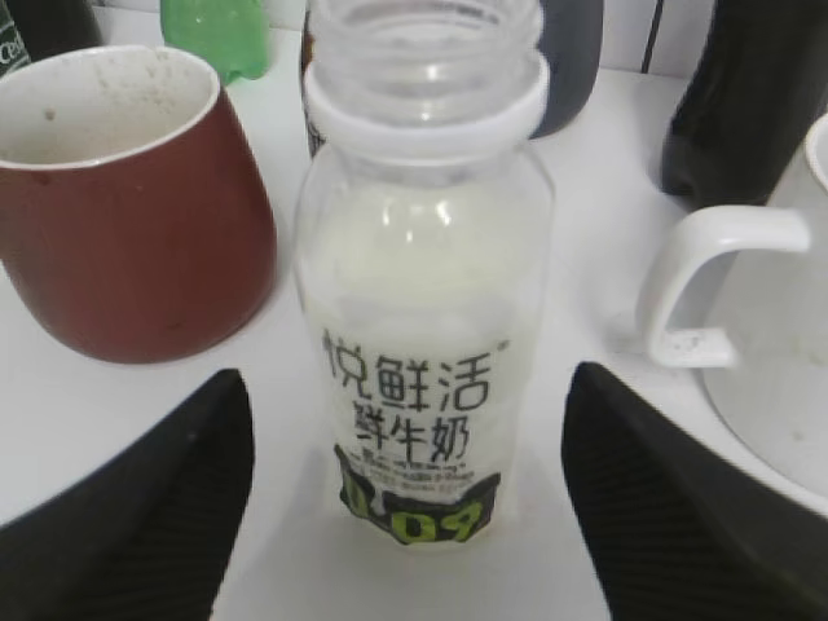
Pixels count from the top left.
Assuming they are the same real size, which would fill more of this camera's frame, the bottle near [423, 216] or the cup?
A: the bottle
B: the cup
A
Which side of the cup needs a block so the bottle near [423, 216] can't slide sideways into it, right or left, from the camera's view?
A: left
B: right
B
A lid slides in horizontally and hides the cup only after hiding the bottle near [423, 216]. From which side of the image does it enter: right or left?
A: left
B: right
B
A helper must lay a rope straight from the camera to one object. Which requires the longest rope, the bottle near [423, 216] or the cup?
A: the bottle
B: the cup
B
